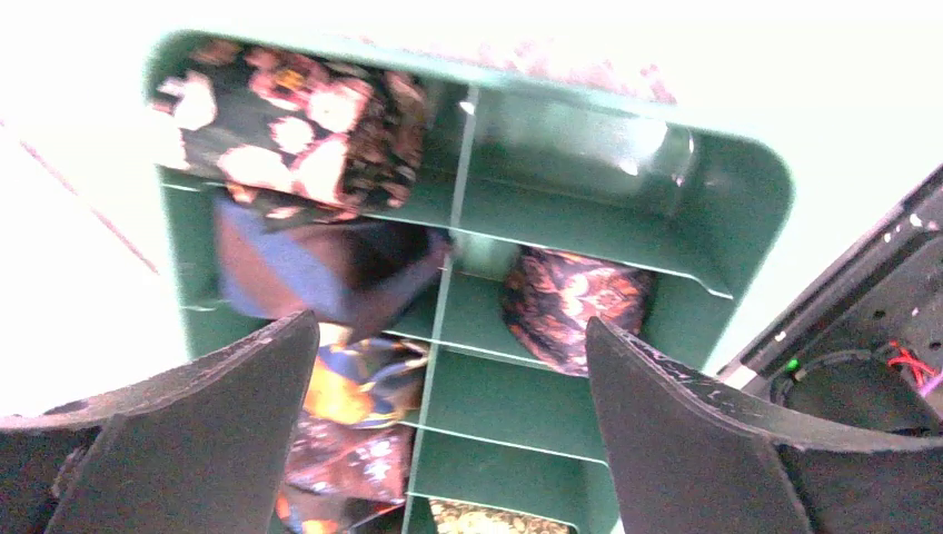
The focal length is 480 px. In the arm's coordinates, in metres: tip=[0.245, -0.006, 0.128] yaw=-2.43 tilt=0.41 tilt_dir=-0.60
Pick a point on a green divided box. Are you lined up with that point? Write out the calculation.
Green divided box: at (555, 171)
Going straight down, the gripper lands at: (487, 192)
Gap right in the image ≈ 0.035 m
Gap up in the image ≈ 0.013 m
Image right, in the arm's axes = (cos(yaw), sin(yaw)) = (cos(-2.43), sin(-2.43)) = (-0.757, -0.653)
Image up, in the arm's axes = (-sin(yaw), cos(yaw)) = (0.653, -0.757)
Move = gap right * image right + gap up * image up = 0.035 * (-0.757, -0.653) + 0.013 * (0.653, -0.757) = (-0.018, -0.033) m
Target = tip + move = (0.245, -0.006) + (-0.018, -0.033) = (0.227, -0.039) m
Distance to move = sqrt((-0.018)^2 + (-0.033)^2) = 0.038 m
Lined up (within 0.02 m)? 0.038 >= 0.02, so no
